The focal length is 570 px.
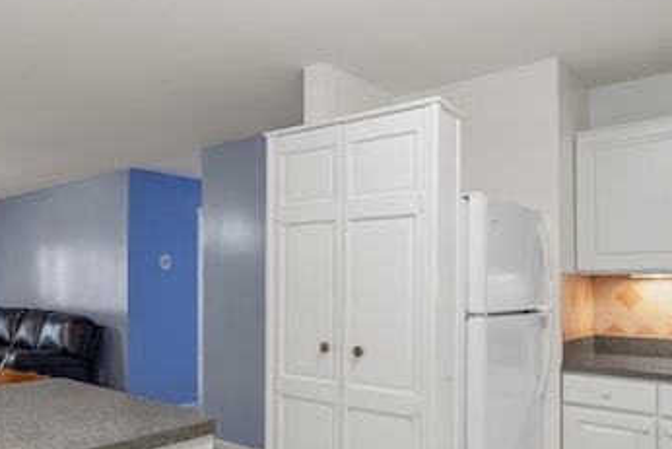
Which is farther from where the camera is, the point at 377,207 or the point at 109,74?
the point at 109,74

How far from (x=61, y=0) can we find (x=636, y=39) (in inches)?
101

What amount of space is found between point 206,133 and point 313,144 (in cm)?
196

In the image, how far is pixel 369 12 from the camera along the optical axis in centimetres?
259

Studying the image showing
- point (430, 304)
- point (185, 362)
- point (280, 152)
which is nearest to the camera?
point (430, 304)

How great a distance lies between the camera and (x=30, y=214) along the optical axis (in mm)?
6652

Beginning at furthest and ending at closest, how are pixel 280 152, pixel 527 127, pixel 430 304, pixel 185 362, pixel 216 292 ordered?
pixel 185 362 → pixel 216 292 → pixel 527 127 → pixel 280 152 → pixel 430 304

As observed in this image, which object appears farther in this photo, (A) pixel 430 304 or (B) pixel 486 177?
(B) pixel 486 177

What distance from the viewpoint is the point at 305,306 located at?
2.61 meters

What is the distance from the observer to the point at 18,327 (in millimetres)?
5926

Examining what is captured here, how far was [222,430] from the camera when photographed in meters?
4.44

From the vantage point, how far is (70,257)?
6.07 meters

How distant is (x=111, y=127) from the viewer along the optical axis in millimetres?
4105

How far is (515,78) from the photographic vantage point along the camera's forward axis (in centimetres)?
332

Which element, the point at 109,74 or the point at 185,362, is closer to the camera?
the point at 109,74

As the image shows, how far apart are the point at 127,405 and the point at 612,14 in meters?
2.52

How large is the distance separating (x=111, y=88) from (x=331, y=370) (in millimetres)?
2109

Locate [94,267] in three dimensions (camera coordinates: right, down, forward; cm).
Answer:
(-261, 45, 580)

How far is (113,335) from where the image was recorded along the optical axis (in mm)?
5472

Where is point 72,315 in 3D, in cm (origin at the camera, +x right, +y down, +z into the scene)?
(-280, 96, 563)

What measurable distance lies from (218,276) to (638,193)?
114 inches

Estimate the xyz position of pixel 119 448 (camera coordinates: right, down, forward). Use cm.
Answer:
(-51, 53, 124)

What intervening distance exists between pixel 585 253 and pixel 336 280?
4.92 feet
